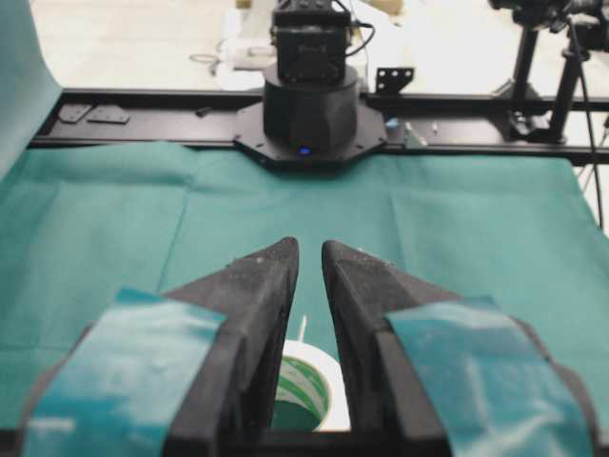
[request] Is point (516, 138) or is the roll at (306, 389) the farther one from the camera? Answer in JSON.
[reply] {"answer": "point (516, 138)"}
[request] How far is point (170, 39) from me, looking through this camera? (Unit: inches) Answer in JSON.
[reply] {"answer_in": 141.9}
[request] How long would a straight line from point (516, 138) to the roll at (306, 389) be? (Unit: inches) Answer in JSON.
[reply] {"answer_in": 23.0}
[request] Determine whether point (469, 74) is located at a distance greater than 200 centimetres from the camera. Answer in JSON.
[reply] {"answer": true}
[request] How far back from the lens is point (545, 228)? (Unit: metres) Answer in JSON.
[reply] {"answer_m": 0.673}
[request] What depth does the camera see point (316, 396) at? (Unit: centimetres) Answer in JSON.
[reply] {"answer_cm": 44.3}
